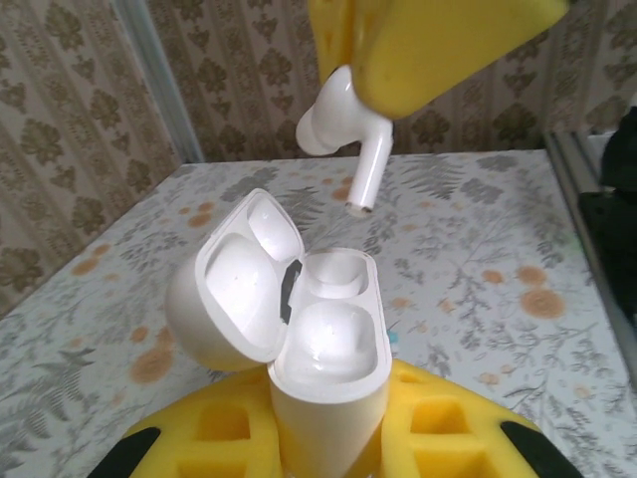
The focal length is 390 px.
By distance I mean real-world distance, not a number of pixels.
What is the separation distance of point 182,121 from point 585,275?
78.8 centimetres

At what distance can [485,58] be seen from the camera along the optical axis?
0.249 feet

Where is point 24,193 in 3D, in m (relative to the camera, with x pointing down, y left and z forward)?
(-0.069, 0.444, 0.572)

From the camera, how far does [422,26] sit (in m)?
0.071

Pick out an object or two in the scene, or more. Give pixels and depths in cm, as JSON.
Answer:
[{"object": "open white clamshell charging case", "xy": [323, 344], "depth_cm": 7.2}]

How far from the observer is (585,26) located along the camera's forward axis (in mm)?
559

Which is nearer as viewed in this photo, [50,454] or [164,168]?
[50,454]

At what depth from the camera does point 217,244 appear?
0.068 metres

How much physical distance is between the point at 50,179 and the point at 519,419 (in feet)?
2.384

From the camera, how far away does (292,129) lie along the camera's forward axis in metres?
0.798

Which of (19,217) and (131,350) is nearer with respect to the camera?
(131,350)

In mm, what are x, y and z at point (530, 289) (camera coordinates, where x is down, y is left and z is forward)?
(51, -213, 395)

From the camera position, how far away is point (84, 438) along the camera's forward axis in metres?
0.347

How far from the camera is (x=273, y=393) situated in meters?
0.064

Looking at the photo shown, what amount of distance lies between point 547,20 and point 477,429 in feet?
0.241

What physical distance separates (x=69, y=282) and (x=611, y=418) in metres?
0.643

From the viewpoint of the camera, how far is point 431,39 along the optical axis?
73 millimetres

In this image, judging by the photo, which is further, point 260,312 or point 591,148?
point 591,148
